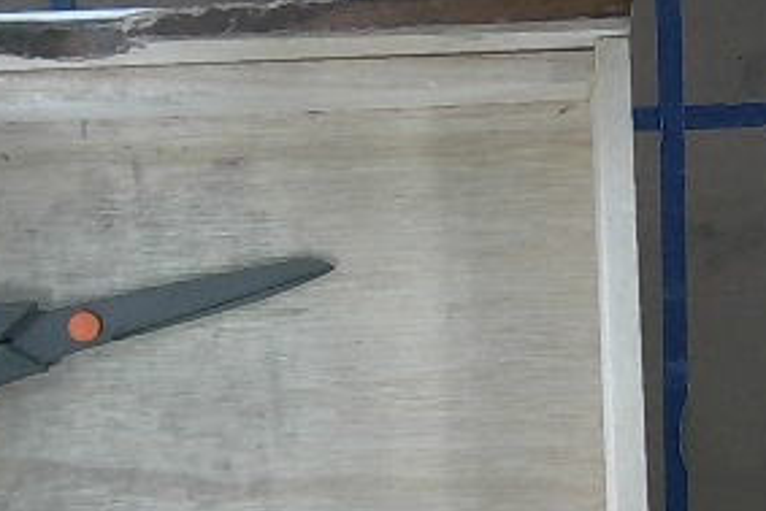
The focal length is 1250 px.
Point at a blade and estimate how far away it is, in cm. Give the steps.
Position in the image: (50, 336)
Endpoints: (16, 346), (314, 258)
Size in pixels = sqrt((314 - 16)^2 + (346 - 258)^2) = 311 px
True size ≈ 10.0 cm
Depth = focal length * true size / size in pixels = 1250 * 10.0 / 311 = 40.2 cm
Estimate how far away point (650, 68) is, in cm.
50.8
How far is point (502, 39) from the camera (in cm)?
35.6
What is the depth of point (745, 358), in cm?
52.2
